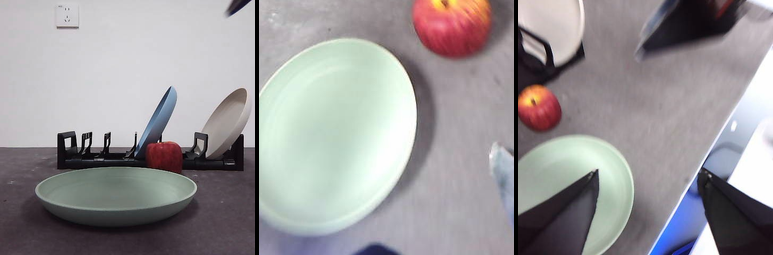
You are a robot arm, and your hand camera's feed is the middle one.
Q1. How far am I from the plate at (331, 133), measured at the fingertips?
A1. It's 258 millimeters.

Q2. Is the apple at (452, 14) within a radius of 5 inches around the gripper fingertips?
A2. no

